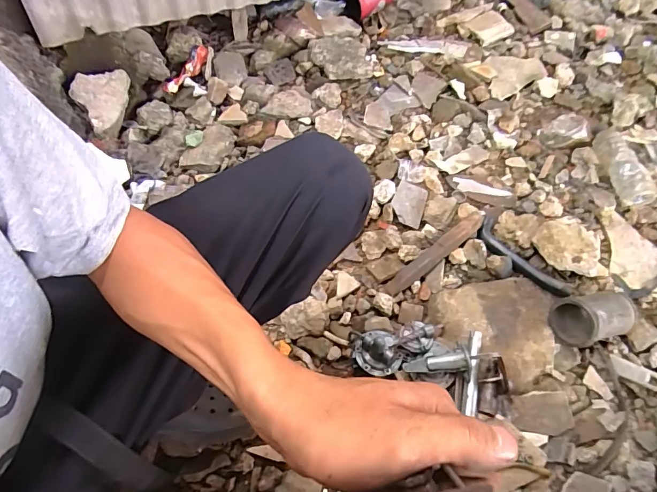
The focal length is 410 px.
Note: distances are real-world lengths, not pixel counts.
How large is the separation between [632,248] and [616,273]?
0.238ft

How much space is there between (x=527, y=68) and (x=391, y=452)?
3.424 feet

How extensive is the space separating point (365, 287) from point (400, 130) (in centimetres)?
37.7

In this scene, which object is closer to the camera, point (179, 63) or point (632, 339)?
point (632, 339)

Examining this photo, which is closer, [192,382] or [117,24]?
[192,382]

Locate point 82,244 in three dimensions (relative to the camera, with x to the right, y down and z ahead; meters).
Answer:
(-0.180, -0.001, 0.298)

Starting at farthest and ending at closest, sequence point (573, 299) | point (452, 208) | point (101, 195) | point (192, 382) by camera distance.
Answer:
point (452, 208)
point (573, 299)
point (192, 382)
point (101, 195)

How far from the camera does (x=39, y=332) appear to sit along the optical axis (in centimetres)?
30.4

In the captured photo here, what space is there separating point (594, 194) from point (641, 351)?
0.32 meters

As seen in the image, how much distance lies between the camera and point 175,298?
0.917 ft

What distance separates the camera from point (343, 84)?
957mm

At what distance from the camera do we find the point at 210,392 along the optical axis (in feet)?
1.95

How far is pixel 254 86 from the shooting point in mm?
955

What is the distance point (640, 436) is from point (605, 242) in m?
0.35

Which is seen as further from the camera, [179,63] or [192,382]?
[179,63]

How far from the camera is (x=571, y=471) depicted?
24.21 inches

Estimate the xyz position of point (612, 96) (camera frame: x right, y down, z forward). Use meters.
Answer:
(0.633, -0.333, 0.905)

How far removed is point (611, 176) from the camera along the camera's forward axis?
819mm

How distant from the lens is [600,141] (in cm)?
84.6

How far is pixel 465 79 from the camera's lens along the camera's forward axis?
947mm

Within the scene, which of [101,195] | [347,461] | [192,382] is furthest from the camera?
[192,382]

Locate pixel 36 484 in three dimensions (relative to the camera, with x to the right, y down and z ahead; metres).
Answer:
(-0.226, 0.185, 0.315)

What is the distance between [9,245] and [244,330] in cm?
15.8
